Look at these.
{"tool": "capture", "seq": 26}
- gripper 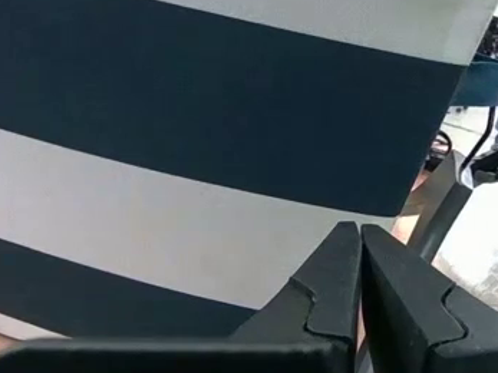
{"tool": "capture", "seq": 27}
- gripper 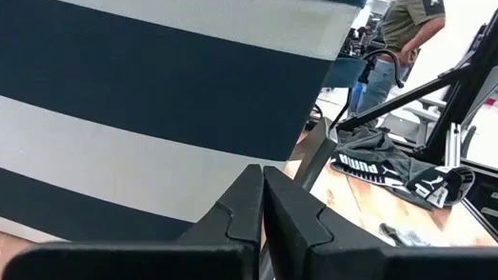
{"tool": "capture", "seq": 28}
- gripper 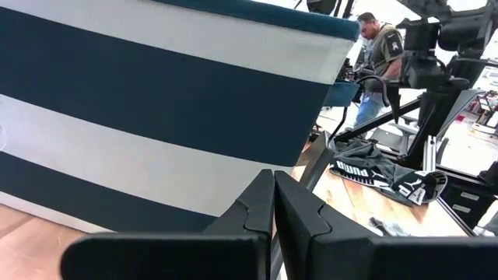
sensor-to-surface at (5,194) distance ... 28.0cm
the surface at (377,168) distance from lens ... 60.7cm
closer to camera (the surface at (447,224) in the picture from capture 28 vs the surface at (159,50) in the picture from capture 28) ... the surface at (159,50) in the picture from capture 28
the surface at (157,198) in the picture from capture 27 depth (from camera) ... 22.8cm
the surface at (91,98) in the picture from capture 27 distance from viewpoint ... 18.3cm
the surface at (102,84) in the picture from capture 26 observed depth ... 18.7cm
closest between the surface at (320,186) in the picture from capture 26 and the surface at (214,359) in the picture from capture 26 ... the surface at (214,359) in the picture from capture 26
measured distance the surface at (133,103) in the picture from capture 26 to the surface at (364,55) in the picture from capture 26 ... 9.1cm
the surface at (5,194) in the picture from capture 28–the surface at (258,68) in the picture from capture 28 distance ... 32.3cm
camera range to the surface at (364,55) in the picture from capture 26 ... 15.9cm
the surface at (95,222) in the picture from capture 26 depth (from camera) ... 23.3cm
